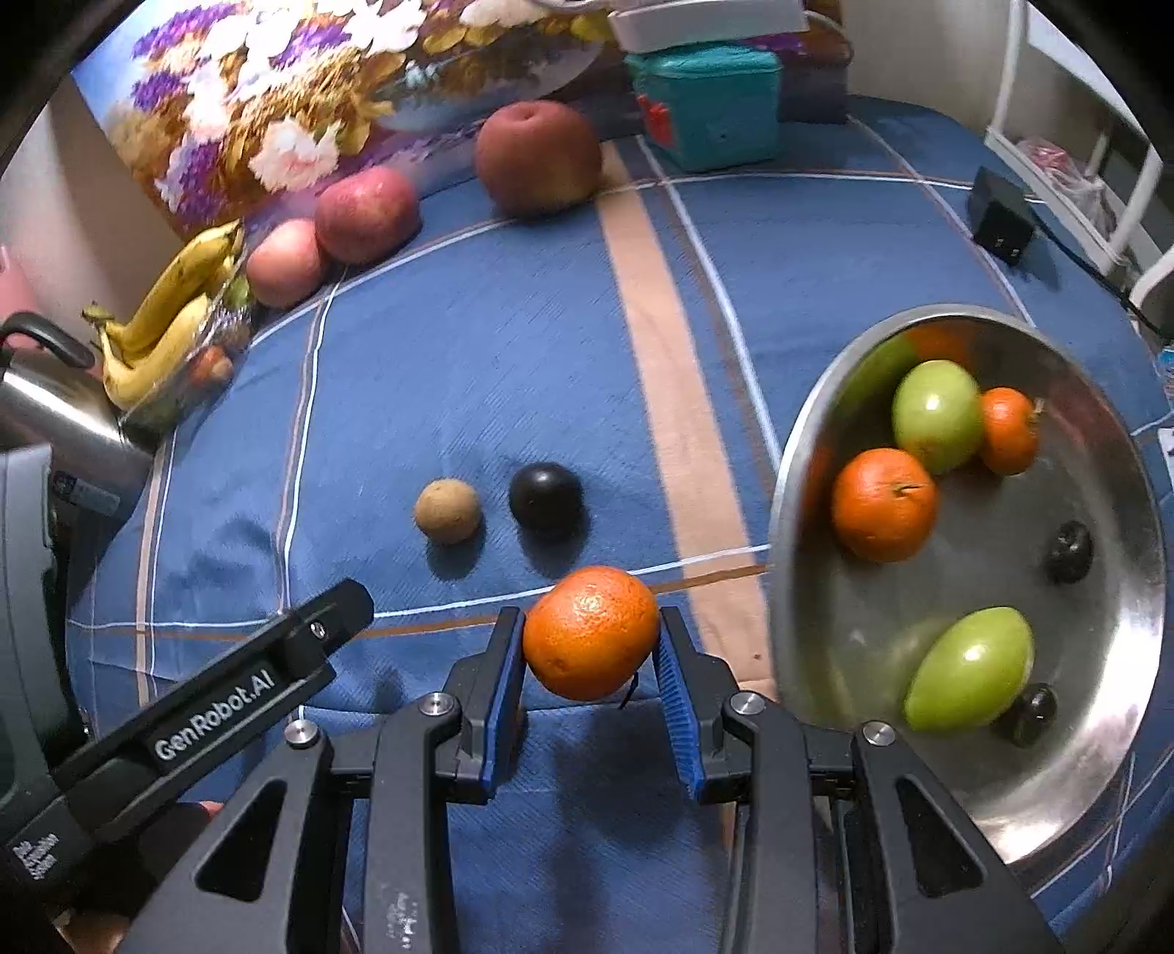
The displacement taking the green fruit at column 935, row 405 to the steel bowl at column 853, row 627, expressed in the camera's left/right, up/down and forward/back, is 2.6 centimetres to the left, 7.9 centimetres down and 1.8 centimetres forward.
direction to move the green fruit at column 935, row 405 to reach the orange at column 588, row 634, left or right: left
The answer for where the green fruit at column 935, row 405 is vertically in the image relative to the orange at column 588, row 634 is up.
